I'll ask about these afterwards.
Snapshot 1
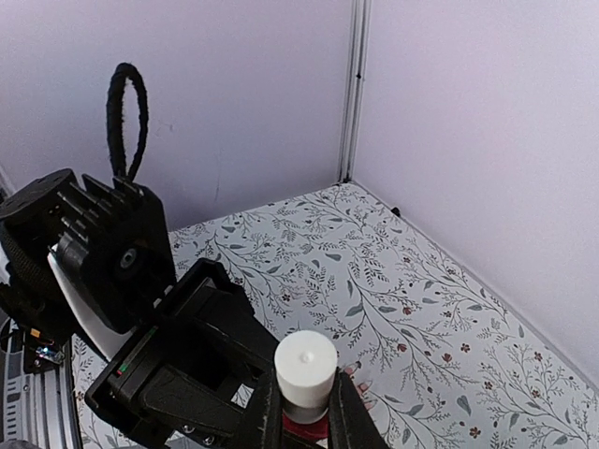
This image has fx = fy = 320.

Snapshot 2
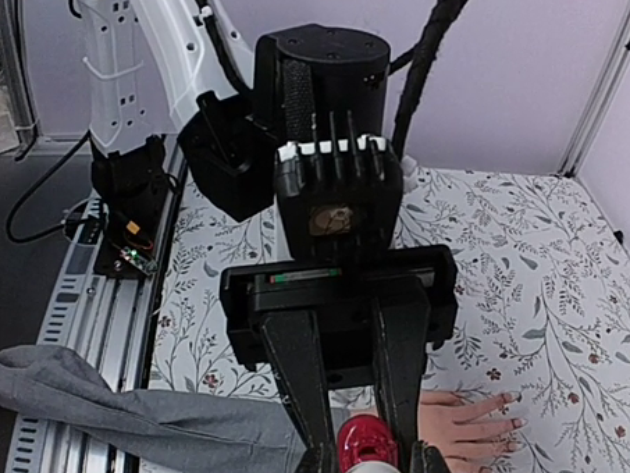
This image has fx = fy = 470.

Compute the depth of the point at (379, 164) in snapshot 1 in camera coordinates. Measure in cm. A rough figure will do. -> Approximately 76cm.
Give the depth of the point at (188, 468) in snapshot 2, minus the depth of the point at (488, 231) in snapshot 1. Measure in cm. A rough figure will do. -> -15cm.
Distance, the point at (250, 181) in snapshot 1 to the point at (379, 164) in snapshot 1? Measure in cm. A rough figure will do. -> Approximately 32cm.
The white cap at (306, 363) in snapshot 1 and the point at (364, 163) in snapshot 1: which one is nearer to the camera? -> The white cap at (306, 363) in snapshot 1.
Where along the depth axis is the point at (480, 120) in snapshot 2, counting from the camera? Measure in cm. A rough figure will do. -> Approximately 79cm.
